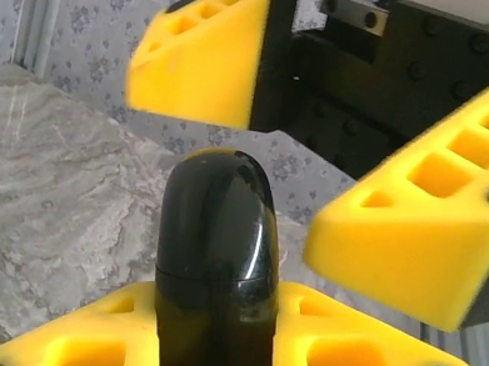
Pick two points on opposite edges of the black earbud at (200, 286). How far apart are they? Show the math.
Actual span ≈ 1.9 cm
Opposite edges: (156, 286), (277, 286)
Span in pixels = 277 - 156 = 121 px
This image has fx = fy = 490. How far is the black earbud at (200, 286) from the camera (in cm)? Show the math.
Distance from the camera = focal length · actual span / span in pixels = 490 · 1.9 / 121 = 7.7 cm
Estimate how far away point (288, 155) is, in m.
0.748
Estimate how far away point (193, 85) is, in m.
0.174
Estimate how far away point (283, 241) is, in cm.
64.2
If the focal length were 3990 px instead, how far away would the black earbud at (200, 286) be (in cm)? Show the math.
Distance from the camera = focal length · actual span / span in pixels = 3990 · 1.9 / 121 = 62.7 cm
